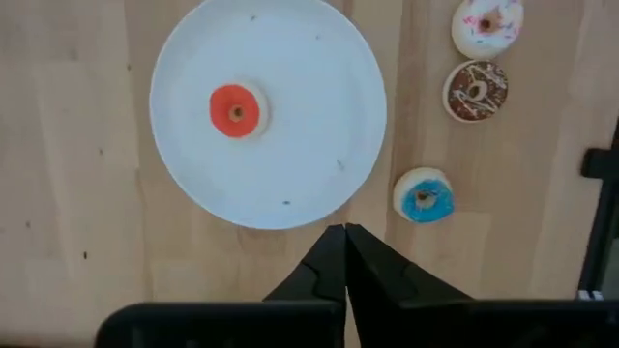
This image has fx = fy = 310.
Is the white plate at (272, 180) left or right of the gripper, and by how much in meters? Tell me briefly.
0.046 m to the left, roughly.

From the fingertips, how would one move along the gripper's axes to arrive at the brown donut in meters? Answer in a sentence.
Move 0.118 m to the right, 0.041 m up and 0.158 m forward.

